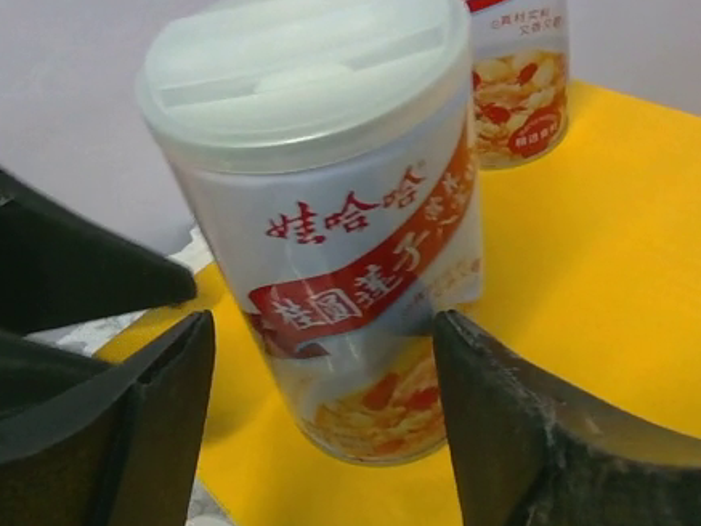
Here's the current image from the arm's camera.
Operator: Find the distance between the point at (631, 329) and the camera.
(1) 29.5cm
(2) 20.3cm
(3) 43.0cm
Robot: 2
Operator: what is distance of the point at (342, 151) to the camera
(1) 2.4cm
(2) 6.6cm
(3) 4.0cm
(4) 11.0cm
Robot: 4
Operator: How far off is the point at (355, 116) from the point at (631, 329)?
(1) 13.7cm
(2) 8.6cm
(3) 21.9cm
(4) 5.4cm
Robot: 1
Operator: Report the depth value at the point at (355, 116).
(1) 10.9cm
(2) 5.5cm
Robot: 1
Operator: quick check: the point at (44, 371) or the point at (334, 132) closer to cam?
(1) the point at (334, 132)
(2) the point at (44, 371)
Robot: 1
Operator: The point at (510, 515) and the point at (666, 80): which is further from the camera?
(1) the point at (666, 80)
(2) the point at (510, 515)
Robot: 1
